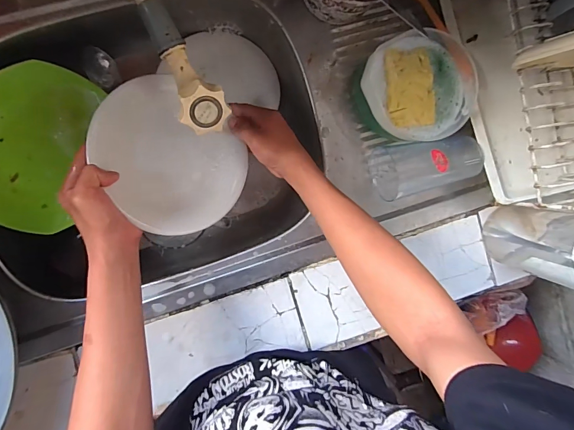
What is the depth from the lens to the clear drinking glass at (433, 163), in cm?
49.7
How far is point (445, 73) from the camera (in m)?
0.468
